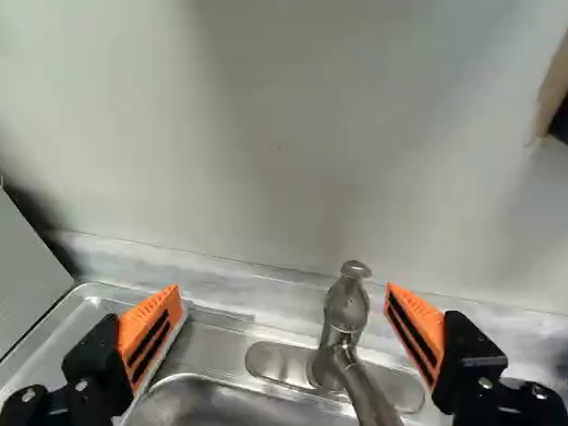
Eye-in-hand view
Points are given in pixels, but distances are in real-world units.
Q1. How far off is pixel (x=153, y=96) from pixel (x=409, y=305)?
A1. approx 32.4 cm

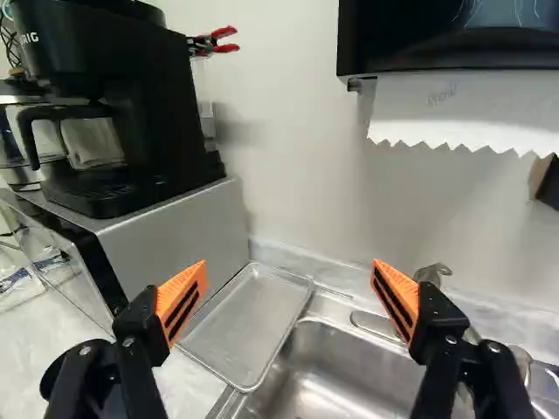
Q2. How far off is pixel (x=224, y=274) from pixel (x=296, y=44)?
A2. approx 59.0 cm

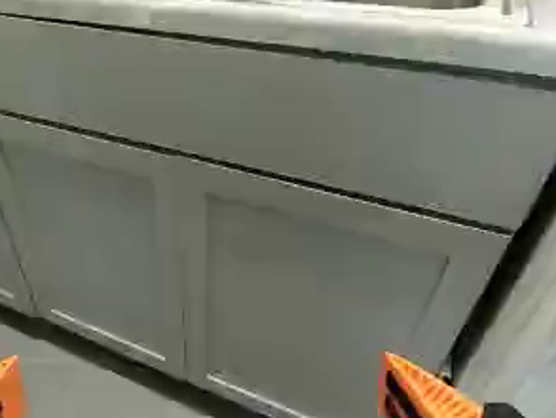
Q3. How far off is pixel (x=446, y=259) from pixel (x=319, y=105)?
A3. approx 25.8 cm

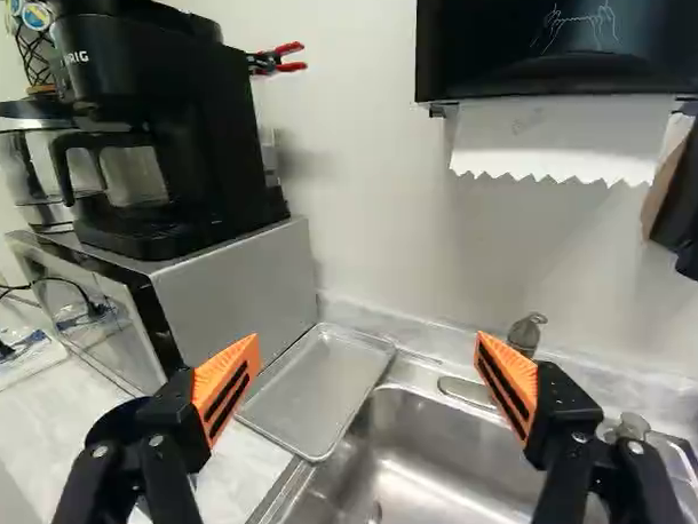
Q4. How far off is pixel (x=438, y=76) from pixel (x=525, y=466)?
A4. approx 64.8 cm

